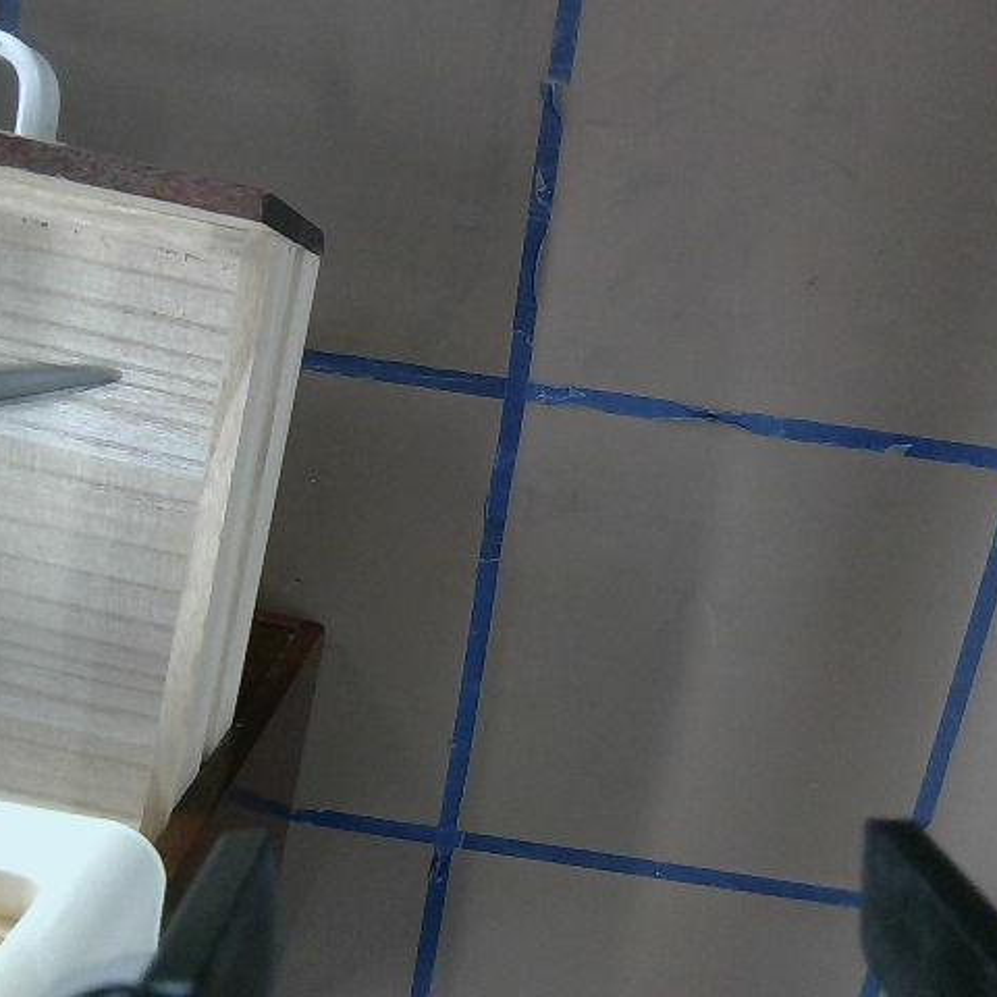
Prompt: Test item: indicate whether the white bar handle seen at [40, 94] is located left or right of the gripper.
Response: left

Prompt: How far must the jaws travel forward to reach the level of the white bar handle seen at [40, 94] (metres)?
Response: 0.158

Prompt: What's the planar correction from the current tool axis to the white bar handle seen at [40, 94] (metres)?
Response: left 0.154; up 0.172

